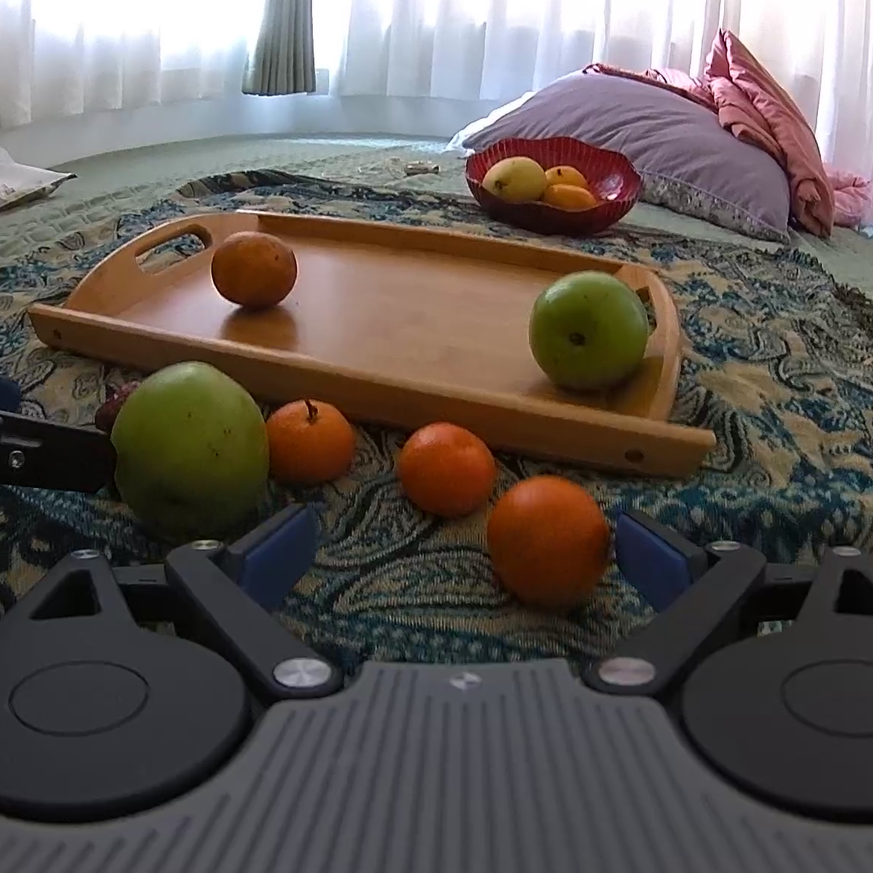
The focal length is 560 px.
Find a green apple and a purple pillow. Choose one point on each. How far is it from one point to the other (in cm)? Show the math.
Green apple: at (588, 329), depth ~ 24.1 cm
Purple pillow: at (645, 127), depth ~ 92.7 cm
Offset in the image plane ~ 52.7 cm
Depth offset = 92.7 - 24.1 = 68.6 cm
Straight-line distance = sqrt(offset in the image plane**2 + depth offset**2) = sqrt(52.7**2 + 68.6**2) = 86.5 cm
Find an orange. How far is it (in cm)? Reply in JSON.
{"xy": [253, 270], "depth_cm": 29.1}
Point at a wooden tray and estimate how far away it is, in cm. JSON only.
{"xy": [398, 321], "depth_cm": 32.3}
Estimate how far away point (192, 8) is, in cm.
124.9
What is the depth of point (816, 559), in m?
0.17
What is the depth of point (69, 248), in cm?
43.9
